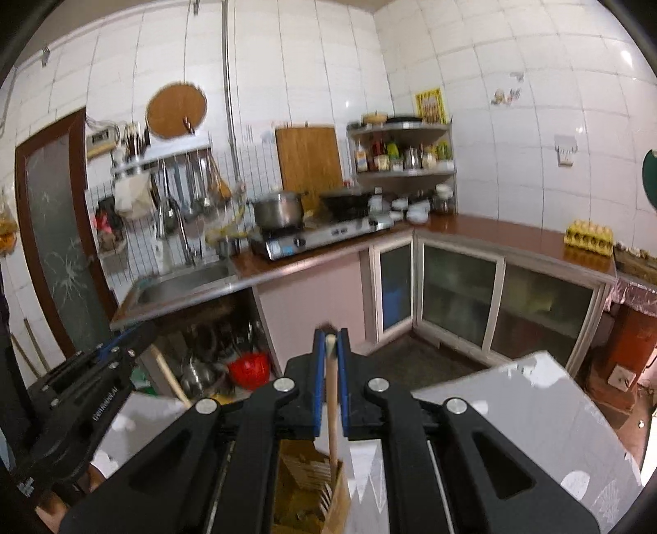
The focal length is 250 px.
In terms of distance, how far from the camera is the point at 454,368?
125.1 cm

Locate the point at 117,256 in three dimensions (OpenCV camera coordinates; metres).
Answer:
(-1.202, -0.075, 1.062)

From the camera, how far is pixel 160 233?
91.2 centimetres

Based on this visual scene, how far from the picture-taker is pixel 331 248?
1144 mm

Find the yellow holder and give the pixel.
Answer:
(306, 499)

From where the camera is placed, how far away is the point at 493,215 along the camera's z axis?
4.606 feet

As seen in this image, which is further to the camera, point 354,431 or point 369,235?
point 369,235

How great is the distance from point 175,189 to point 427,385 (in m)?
1.711

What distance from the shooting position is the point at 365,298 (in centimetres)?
136.3

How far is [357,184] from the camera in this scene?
1.747 m

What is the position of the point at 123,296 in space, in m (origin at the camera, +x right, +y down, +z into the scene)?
(-1.213, 0.160, 1.123)

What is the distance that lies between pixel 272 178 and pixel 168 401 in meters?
1.359

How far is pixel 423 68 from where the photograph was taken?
54.06 inches

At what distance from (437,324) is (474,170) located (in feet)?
3.476

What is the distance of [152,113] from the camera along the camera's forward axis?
3.099ft

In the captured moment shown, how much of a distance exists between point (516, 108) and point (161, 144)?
2.066 m

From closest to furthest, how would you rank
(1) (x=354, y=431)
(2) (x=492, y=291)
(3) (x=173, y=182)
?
(1) (x=354, y=431) < (2) (x=492, y=291) < (3) (x=173, y=182)

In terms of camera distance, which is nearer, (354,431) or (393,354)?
(354,431)
